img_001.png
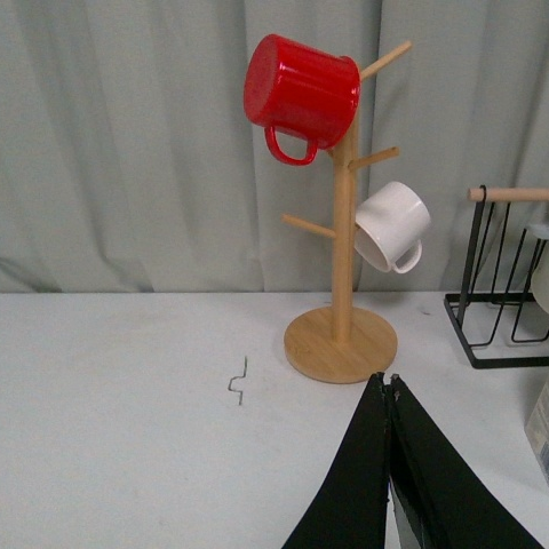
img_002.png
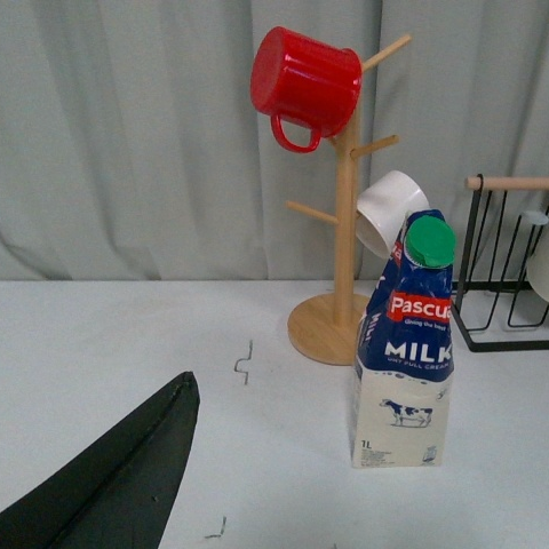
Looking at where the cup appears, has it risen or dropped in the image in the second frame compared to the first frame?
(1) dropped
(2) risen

(2) risen

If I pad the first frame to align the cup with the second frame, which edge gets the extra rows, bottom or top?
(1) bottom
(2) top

(1) bottom

